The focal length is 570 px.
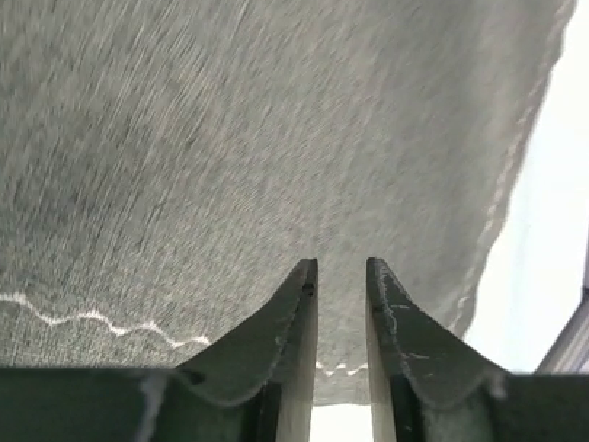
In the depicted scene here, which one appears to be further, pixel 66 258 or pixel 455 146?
pixel 455 146

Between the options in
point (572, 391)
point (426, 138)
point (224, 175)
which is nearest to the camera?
point (572, 391)

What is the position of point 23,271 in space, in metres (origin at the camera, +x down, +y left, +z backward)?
(0.012, 0.068, -0.148)

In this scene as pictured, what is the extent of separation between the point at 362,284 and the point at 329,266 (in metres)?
0.030

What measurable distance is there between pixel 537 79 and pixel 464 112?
0.102 m

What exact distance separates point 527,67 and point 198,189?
256 mm

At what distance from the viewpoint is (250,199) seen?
19.7 centimetres

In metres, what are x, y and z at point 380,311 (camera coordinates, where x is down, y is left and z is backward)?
(0.017, -0.016, -0.104)

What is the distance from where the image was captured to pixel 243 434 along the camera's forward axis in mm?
46

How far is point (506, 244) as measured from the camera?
1.265 feet

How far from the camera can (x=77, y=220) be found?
0.154 m

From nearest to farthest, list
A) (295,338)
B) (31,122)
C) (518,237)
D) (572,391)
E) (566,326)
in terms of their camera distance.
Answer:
(572,391)
(295,338)
(31,122)
(518,237)
(566,326)

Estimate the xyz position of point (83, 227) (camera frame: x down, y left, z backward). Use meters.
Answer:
(0.002, 0.056, -0.156)

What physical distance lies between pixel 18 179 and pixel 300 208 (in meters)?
0.102

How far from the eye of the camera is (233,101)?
18.1 centimetres

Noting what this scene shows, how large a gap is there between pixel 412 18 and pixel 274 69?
0.085m

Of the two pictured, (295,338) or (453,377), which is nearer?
(453,377)

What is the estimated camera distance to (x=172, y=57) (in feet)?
0.533

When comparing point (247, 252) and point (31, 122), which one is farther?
point (247, 252)

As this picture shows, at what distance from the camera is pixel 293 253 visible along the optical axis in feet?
0.717

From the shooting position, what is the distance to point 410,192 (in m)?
0.273

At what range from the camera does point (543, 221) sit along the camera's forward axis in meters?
0.436

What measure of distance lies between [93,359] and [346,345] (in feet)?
0.413
